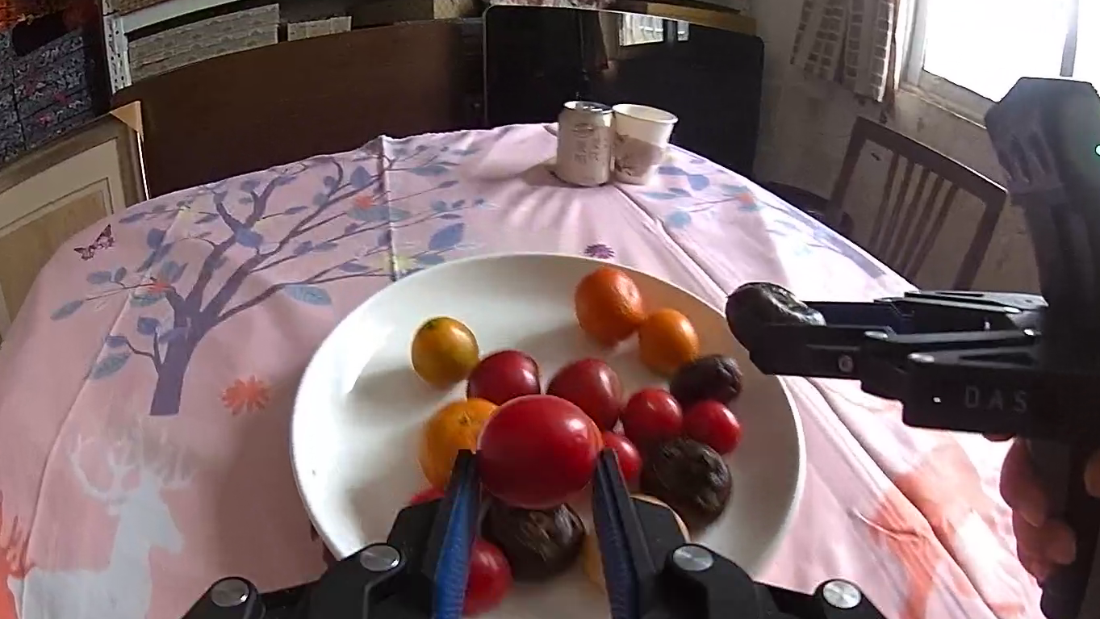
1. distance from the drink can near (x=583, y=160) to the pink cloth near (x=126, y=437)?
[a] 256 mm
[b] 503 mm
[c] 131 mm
[b] 503 mm
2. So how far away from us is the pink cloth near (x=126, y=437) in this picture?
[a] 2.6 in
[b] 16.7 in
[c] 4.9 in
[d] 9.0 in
[d] 9.0 in
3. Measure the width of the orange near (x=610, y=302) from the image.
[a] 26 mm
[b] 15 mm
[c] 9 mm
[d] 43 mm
[d] 43 mm
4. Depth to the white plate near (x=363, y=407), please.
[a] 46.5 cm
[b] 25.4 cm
[b] 25.4 cm
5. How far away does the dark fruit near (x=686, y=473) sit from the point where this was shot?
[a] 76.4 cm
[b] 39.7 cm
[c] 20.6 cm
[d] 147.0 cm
[c] 20.6 cm
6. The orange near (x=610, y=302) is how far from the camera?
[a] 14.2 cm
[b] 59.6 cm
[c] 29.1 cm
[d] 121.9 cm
[c] 29.1 cm
